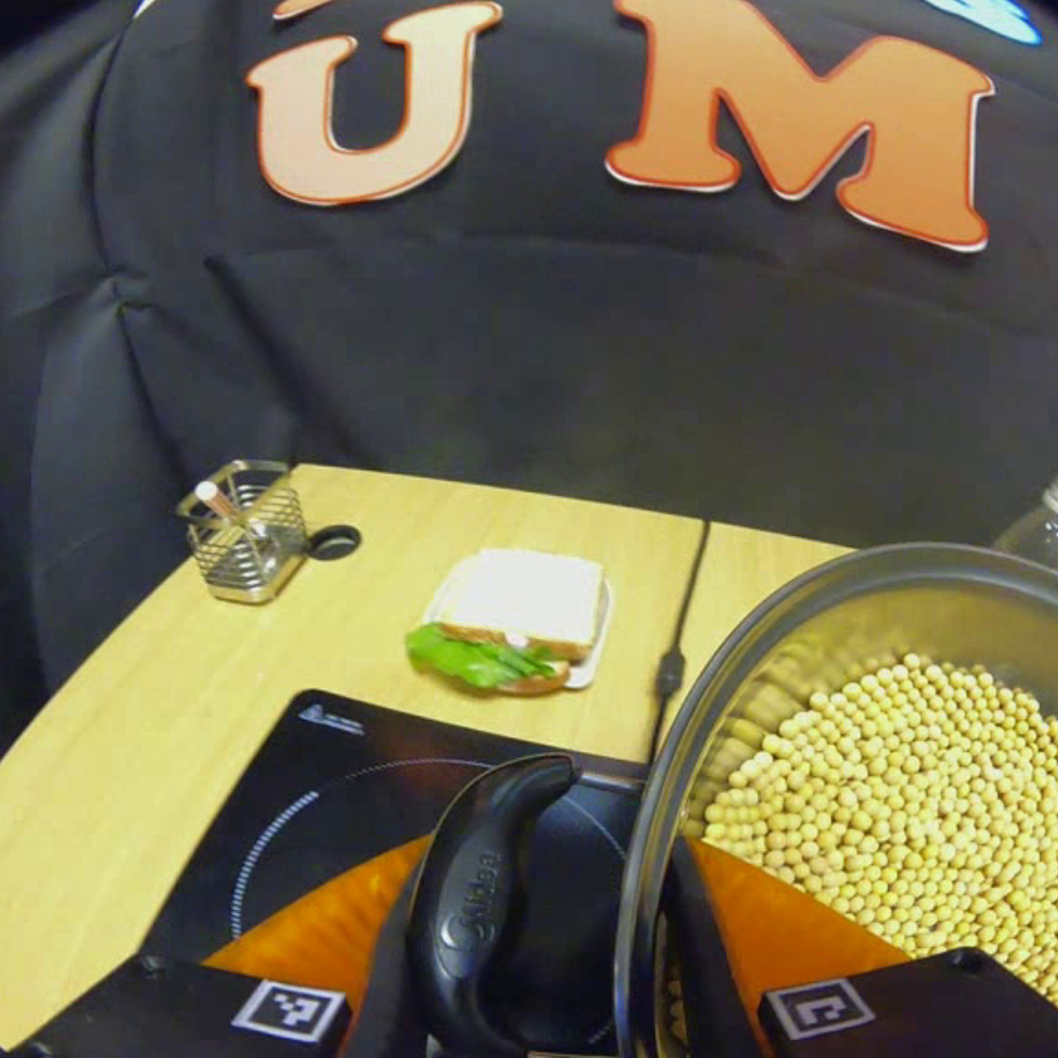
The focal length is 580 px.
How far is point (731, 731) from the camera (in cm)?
16.8
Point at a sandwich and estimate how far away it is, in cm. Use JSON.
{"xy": [506, 637], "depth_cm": 38.8}
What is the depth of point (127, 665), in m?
0.367
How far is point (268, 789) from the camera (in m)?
0.269
